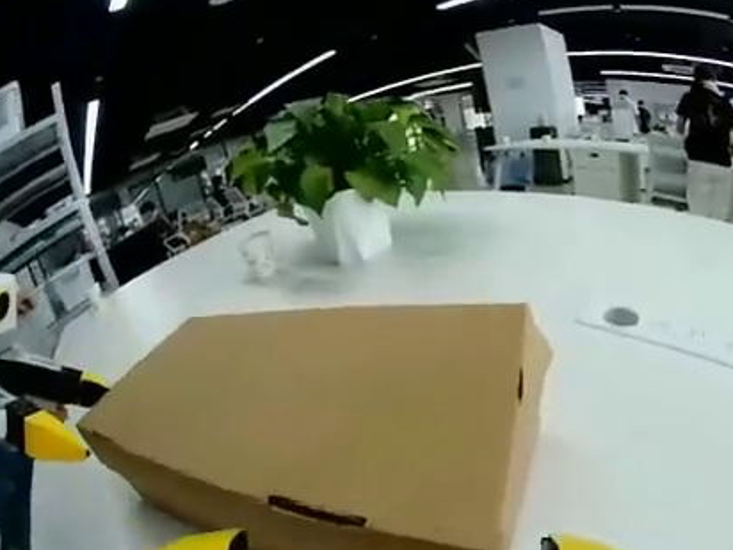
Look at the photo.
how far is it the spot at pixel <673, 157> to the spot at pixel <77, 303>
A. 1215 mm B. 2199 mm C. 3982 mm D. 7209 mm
C.

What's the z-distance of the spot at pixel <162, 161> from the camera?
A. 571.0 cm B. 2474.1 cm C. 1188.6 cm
A.

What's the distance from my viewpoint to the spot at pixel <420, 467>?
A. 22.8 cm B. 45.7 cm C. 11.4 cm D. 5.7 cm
C.

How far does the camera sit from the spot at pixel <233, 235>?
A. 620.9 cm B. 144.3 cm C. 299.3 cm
B.

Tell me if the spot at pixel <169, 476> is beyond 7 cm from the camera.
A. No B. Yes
B.

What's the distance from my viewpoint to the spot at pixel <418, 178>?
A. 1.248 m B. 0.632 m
B.

